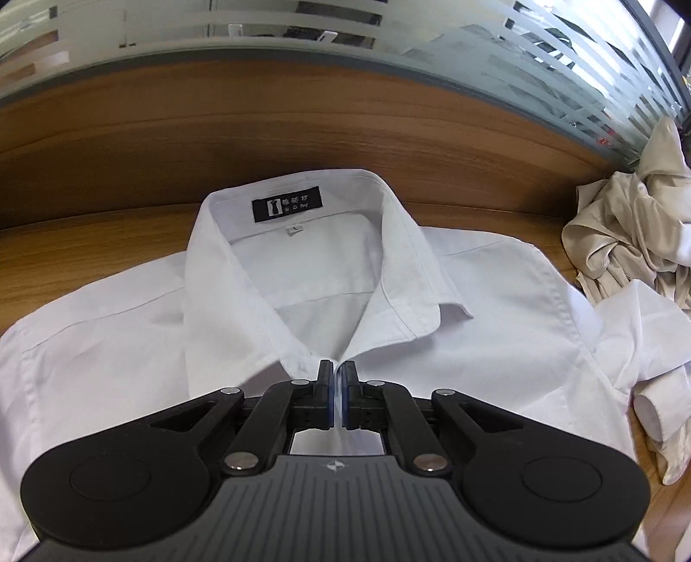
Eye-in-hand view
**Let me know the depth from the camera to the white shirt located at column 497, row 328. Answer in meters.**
0.244 meters.

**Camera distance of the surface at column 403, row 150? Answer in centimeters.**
26.5 centimeters.

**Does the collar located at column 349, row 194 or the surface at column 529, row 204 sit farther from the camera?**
The surface at column 529, row 204.

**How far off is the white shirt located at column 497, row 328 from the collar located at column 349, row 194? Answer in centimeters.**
16.8 centimeters.

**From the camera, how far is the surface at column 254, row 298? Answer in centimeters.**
19.0 centimeters.

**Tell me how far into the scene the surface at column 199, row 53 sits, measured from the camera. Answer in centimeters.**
15.4 centimeters.

